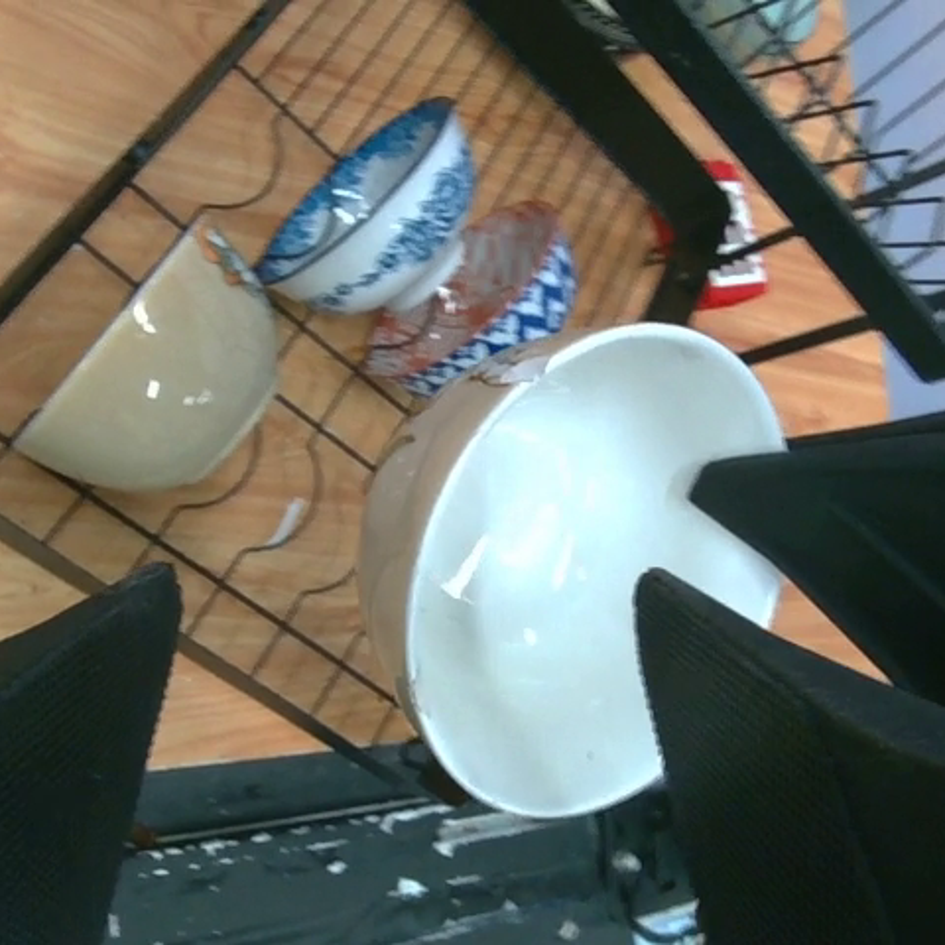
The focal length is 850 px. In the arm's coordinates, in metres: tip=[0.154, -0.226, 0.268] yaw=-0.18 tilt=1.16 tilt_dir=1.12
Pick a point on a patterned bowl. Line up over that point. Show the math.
Patterned bowl: pixel (375, 221)
Going straight down, the gripper lands at: (96, 628)
Error right in the image ≈ 0.070 m
Error up in the image ≈ 0.161 m
Image right, in the arm's axes = (cos(yaw), sin(yaw)) = (cos(-0.18), sin(-0.18)) = (0.984, -0.179)
Image up, in the arm's axes = (-sin(yaw), cos(yaw)) = (0.179, 0.984)
Move = error right × image right + error up × image up = 0.070 × (0.984, -0.179) + 0.161 × (0.179, 0.984) = (0.098, 0.146) m
Target = tip + move = (0.154, -0.226) + (0.098, 0.146) = (0.252, -0.080) m
Length of the move = √(0.098² + 0.146²) = 0.176 m
Lined up before the move (within 0.02 m)? 0.176 ≥ 0.02, so no
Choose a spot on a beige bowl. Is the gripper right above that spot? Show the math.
Beige bowl: pixel (148, 414)
Going straight down, the gripper lands at: (96, 628)
Error right in the image ≈ -0.008 m (as if seen from straight overhead; perspective puts the point's pixel right of the landing spot)
Error up in the image ≈ 0.071 m
Image right, in the arm's axes = (cos(yaw), sin(yaw)) = (cos(-0.18), sin(-0.18)) = (0.984, -0.179)
Image up, in the arm's axes = (-sin(yaw), cos(yaw)) = (0.179, 0.984)
Move = error right × image right + error up × image up = -0.008 × (0.984, -0.179) + 0.071 × (0.179, 0.984) = (0.005, 0.071) m
Target = tip + move = (0.154, -0.226) + (0.005, 0.071) = (0.159, -0.155) m
Length of the move = √(0.005² + 0.071²) = 0.071 m
Lined up (within 0.02 m)? 0.071 ≥ 0.02, so no
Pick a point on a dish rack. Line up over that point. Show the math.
Dish rack: pixel (329, 63)
Going straight down, the gripper lands at: (96, 628)
Error right in the image ≈ 0.090 m
Error up in the image ≈ 0.307 m
Image right, in the arm's axes = (cos(yaw), sin(yaw)) = (cos(-0.18), sin(-0.18)) = (0.984, -0.179)
Image up, in the arm's axes = (-sin(yaw), cos(yaw)) = (0.179, 0.984)
Move = error right × image right + error up × image up = 0.090 × (0.984, -0.179) + 0.307 × (0.179, 0.984) = (0.144, 0.286) m
Target = tip + move = (0.154, -0.226) + (0.144, 0.286) = (0.298, 0.060) m
Length of the move = √(0.144² + 0.286²) = 0.320 m
Lined up before the move (within 0.02 m)? 0.320 ≥ 0.02, so no
